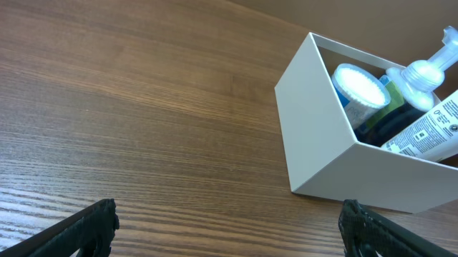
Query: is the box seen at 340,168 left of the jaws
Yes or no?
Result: No.
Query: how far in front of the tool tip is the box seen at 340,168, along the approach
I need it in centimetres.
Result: Approximately 11.2 centimetres.
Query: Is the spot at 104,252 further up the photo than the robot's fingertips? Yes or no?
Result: No.
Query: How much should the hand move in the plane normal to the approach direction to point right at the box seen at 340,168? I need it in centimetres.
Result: 10.7 centimetres right, 6.0 centimetres down.
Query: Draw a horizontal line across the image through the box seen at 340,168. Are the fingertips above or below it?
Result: Below.
